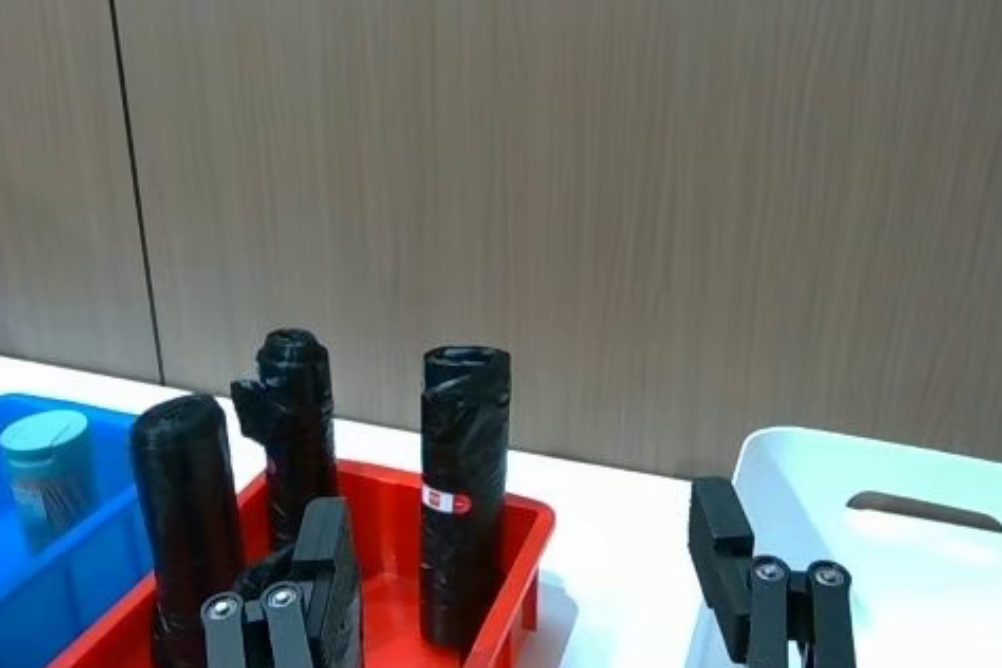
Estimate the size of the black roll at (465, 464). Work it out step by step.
Real span: about 16.3 cm
Edges: (465, 347), (465, 647)
Span in the image = 647 - 347 = 300 px
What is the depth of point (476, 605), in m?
0.44
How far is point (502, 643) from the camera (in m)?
0.38
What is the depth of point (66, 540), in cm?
43.2
